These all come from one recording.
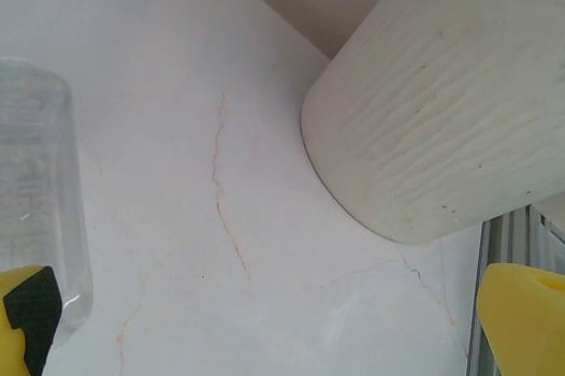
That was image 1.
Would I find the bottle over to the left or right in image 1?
left
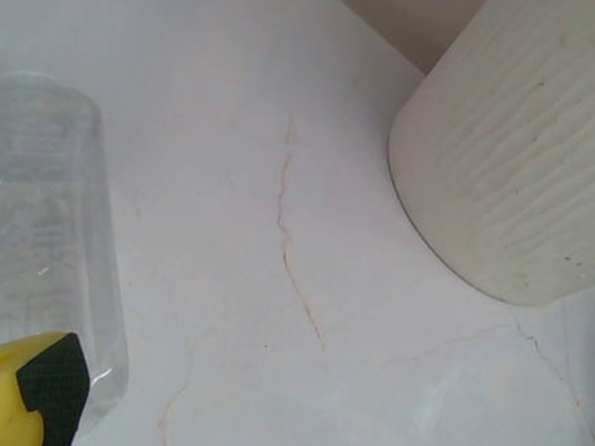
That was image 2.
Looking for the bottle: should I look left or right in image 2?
left
